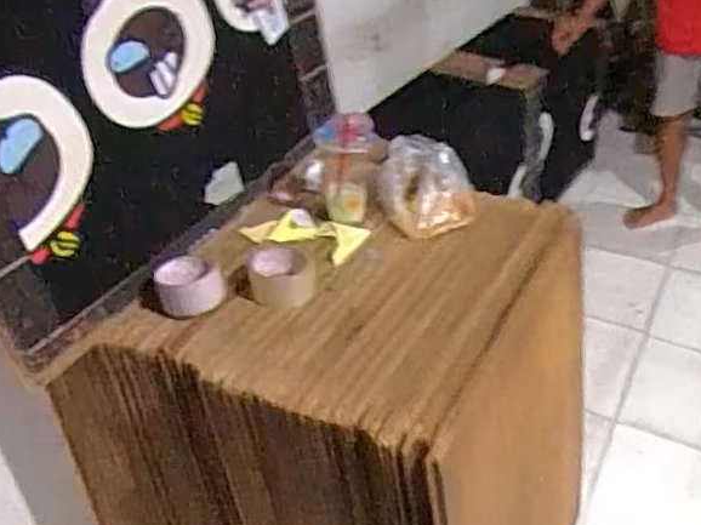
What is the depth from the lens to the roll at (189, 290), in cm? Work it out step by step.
Opposite edges: (153, 286), (227, 287)
True span across the view ≈ 10.2 cm
Span in the image = √((227 − 153)² + (287 − 286)²) = 74 px
Focal length ≈ 720 px
Depth = focal length × true span / span in the image = 720 × 10.2 / 74 = 99.2 cm
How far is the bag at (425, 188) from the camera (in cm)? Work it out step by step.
Opposite edges: (418, 136), (418, 240)
True span across the view ≈ 17.5 cm
Span in the image = 240 − 136 = 104 px
Depth = focal length × true span / span in the image = 720 × 17.5 / 104 = 121.2 cm
